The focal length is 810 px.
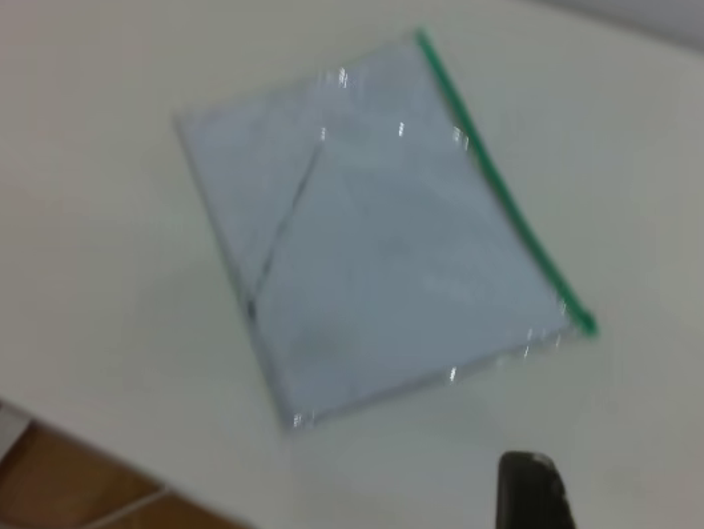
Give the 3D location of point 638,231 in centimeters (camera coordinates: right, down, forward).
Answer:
(22.5, -2.6, 63.7)

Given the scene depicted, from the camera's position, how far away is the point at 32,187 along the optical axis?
0.663 m

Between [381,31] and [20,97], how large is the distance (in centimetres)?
32.8

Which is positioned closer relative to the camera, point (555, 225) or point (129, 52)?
point (555, 225)

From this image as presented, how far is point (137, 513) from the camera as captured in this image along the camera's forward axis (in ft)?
4.358

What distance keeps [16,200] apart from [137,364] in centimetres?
18.8

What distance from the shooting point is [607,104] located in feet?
2.357

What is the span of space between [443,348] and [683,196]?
24.8 centimetres

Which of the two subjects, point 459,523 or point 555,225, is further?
point 555,225

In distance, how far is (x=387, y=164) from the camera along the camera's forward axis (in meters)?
0.675

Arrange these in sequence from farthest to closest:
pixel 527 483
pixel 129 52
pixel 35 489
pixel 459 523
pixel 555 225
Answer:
pixel 35 489 > pixel 129 52 > pixel 555 225 > pixel 459 523 > pixel 527 483

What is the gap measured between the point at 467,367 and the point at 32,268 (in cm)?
33.2

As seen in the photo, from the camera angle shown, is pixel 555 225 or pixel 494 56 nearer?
pixel 555 225

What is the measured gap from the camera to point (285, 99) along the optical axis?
2.359 ft

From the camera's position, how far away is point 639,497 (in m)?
0.512

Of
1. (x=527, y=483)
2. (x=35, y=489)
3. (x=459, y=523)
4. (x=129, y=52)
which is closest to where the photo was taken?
(x=527, y=483)

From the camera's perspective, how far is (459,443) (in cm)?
53.3

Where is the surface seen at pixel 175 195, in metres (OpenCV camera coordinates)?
(-0.142, -0.056, 0.657)

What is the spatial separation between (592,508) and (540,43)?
444mm

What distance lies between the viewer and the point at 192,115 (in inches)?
27.84

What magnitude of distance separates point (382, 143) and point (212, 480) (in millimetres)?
317

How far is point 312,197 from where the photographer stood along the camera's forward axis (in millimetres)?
655

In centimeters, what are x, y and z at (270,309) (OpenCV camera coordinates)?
(-5.9, 3.3, 59.3)
